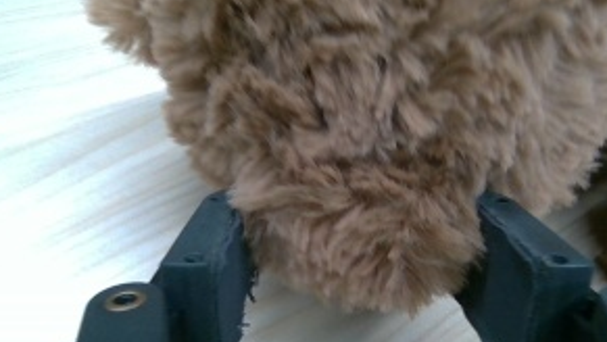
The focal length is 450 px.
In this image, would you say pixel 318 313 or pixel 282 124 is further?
pixel 318 313

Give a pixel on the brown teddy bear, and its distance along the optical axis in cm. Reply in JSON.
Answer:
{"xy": [374, 115], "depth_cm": 7.9}

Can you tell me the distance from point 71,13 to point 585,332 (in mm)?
305

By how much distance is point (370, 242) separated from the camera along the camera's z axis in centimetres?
8.2

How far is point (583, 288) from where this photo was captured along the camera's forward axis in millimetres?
68

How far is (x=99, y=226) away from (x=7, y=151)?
63 mm

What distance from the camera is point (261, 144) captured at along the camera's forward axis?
0.084 m

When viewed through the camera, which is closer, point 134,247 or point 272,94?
point 272,94

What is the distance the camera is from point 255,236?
90mm

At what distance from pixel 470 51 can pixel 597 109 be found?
0.034 m

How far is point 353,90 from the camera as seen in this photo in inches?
3.08

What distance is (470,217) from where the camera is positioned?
0.274ft

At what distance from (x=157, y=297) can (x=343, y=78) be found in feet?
0.152

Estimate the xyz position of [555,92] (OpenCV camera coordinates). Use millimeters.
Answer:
(46, -14, 82)

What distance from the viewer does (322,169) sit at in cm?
8.2

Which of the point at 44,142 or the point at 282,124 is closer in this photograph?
the point at 282,124

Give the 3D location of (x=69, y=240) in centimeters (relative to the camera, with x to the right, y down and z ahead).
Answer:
(-8.1, 2.5, 15.8)

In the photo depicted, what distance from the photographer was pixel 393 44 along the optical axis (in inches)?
2.97
